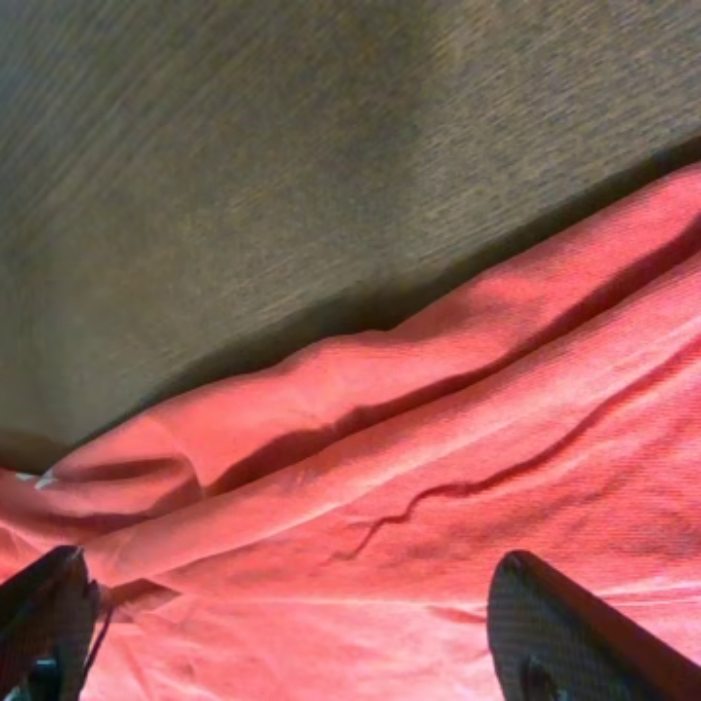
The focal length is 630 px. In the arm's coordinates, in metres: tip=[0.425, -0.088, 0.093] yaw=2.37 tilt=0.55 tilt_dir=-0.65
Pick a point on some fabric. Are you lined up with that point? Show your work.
Fabric: at (635, 415)
Spot straight below the gripper: (469, 350)
Gap right in the image ≈ 0.040 m
Gap up in the image ≈ -0.010 m
Image right, in the arm's axes = (cos(yaw), sin(yaw)) = (cos(2.37), sin(2.37)) = (-0.717, 0.697)
Image up, in the arm's axes = (-sin(yaw), cos(yaw)) = (-0.697, -0.717)
Move = gap right · image right + gap up · image up = 0.040 · (-0.717, 0.697) + (-0.010) · (-0.697, -0.717) = (-0.022, 0.035) m
Target = tip + move = (0.425, -0.088) + (-0.022, 0.035) = (0.403, -0.053) m
Distance to move = √((-0.022)² + 0.035²) = 0.041 m
Lined up (within 0.02 m)? 0.041 ≥ 0.02, so no
